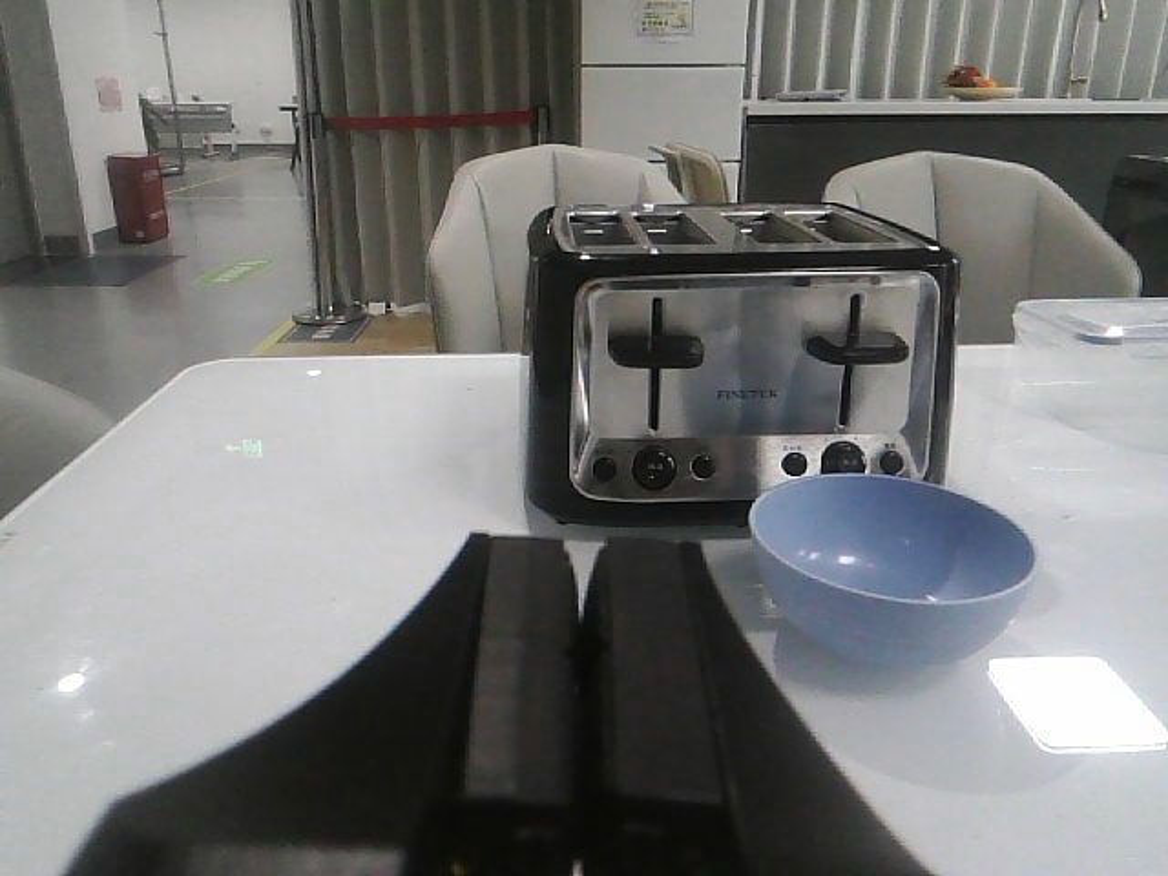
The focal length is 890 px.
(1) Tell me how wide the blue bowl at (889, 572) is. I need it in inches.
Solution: 4.9in
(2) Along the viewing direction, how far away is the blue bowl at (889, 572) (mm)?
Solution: 493mm
